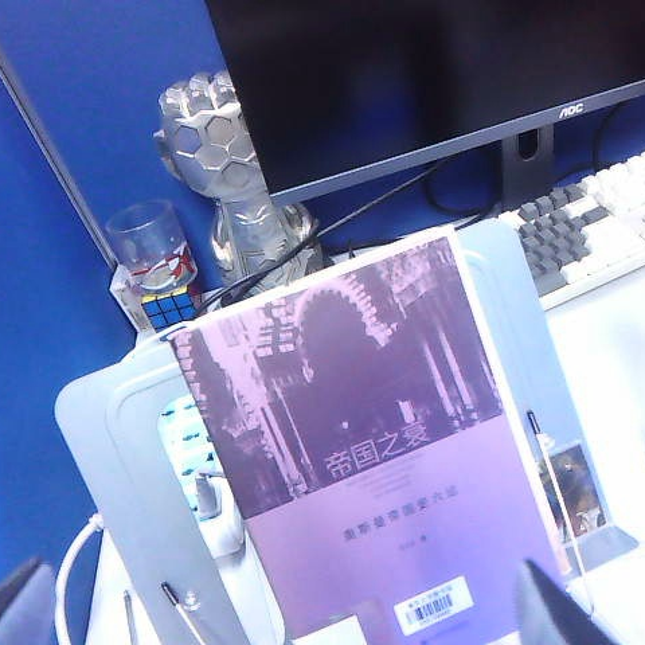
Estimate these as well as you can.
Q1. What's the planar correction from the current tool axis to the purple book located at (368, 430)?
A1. right by 22mm / down by 119mm

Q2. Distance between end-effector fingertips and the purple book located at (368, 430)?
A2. 218mm

